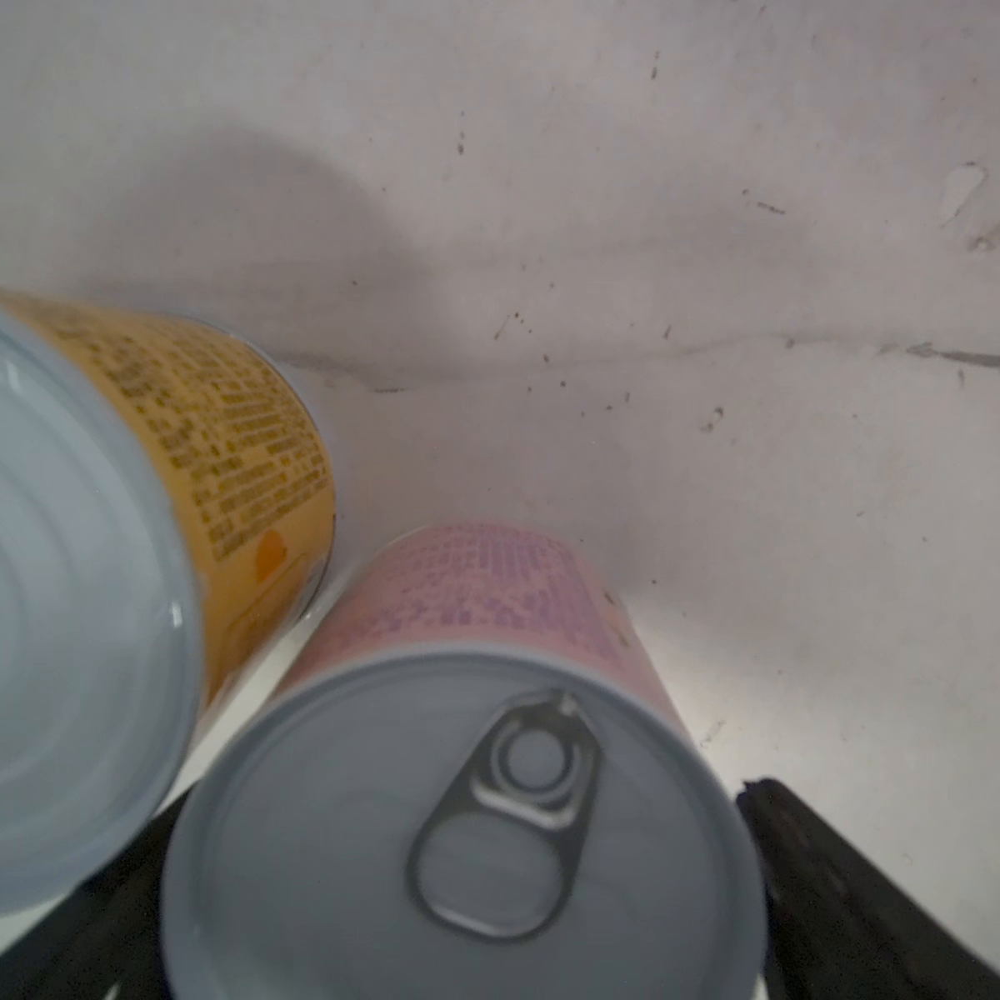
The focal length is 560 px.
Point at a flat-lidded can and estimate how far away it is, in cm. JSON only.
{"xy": [465, 824], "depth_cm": 6.9}
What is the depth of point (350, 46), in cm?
10.5
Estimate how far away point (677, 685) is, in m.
0.131
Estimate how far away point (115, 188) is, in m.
0.110
